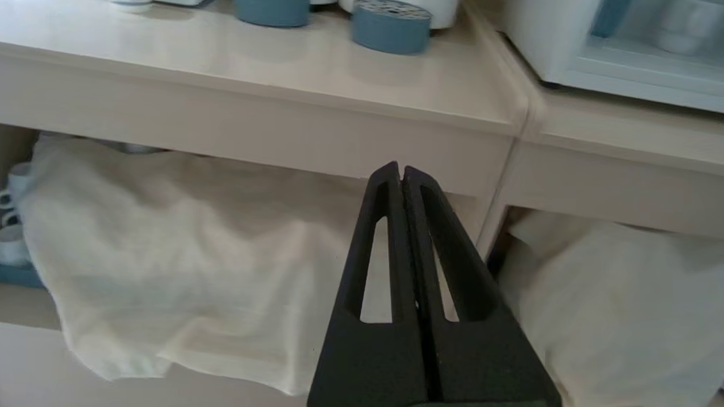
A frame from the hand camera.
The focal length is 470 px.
[INFO] the spot at (464,76) or the spot at (212,264) farther away: spot at (212,264)
[INFO] point-to-point distance the spot at (194,349)–the spot at (41,42) (centimeters): 50.9
[INFO] distance from the spot at (464,76) to the spot at (212,264) (centimeters): 49.8
[INFO] Distance (the spot at (40,182), the spot at (552,355)) (centimeters): 94.4
